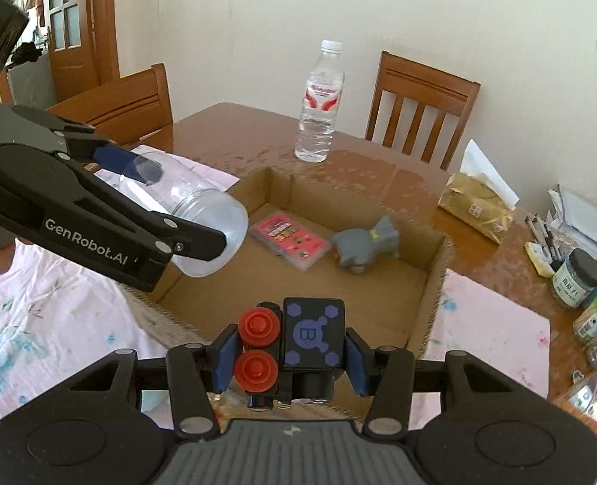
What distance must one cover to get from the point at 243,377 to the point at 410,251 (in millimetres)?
306

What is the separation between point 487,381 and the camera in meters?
0.072

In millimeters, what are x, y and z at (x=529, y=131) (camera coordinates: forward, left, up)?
(943, -893, 440)

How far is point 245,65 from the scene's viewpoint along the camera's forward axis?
1.324 m

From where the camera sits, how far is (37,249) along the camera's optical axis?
33.8cm

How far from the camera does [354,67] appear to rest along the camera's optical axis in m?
1.139

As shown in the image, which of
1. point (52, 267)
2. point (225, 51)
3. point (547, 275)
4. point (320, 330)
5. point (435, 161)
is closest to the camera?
point (320, 330)

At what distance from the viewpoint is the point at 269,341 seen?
0.404ft

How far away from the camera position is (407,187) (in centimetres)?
54.5

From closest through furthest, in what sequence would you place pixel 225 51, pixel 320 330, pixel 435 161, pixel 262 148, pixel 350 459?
pixel 350 459
pixel 320 330
pixel 262 148
pixel 435 161
pixel 225 51

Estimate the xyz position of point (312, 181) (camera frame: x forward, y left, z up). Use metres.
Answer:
(0.391, -0.018, 0.076)

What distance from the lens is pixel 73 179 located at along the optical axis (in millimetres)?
102

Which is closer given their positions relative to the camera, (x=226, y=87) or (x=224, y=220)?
(x=224, y=220)

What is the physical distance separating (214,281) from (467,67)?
116.6cm

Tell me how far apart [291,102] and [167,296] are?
4.122 ft

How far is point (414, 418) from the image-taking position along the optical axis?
0.253m

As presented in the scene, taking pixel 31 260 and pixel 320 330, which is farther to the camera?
pixel 31 260

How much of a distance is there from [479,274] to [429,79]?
0.894 metres

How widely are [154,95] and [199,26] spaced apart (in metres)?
1.017

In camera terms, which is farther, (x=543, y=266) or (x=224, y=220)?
(x=543, y=266)

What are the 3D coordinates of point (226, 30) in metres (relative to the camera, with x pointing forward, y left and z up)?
(1.236, 0.329, 1.004)

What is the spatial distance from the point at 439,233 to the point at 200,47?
1.546m

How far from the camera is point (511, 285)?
15.62 inches
